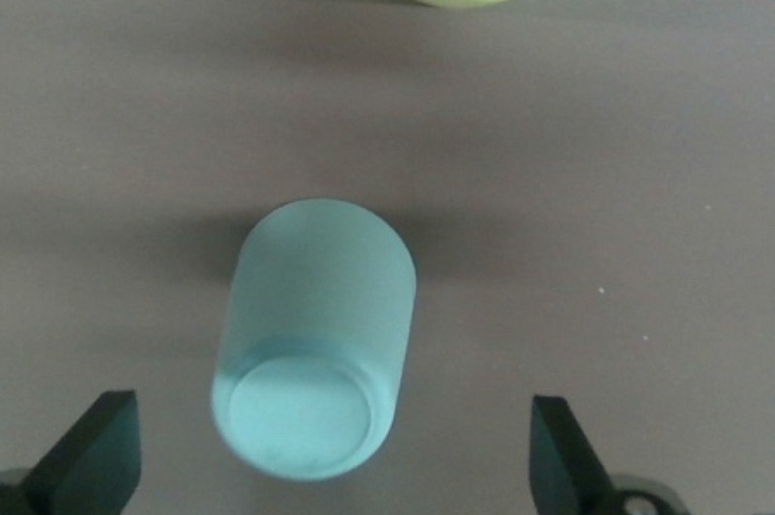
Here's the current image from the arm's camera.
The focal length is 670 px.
I'm curious how wide the light blue cup is. Use inches.
I'd put it at 2.3 in.
Longest side of the light blue cup — how long, in inches?
4.0 in or so.
What distance is the light blue cup from the camera at, in inches?
About 7.7 in.
